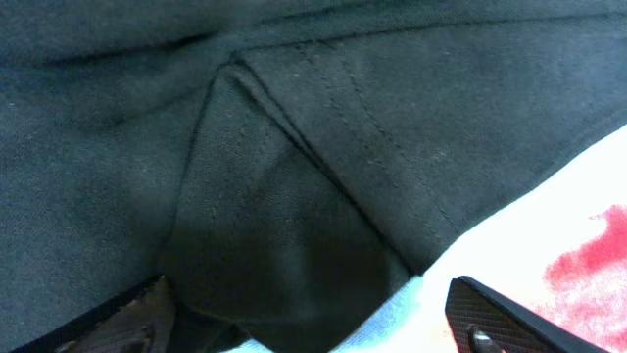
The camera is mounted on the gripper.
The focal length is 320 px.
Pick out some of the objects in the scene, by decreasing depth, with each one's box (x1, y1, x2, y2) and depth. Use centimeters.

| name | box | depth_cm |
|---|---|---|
| red and white cloth | [336, 126, 627, 353] | 11.5 |
| light blue fabric | [229, 277, 422, 353] | 11.5 |
| black cloth garment | [0, 0, 627, 352] | 9.5 |

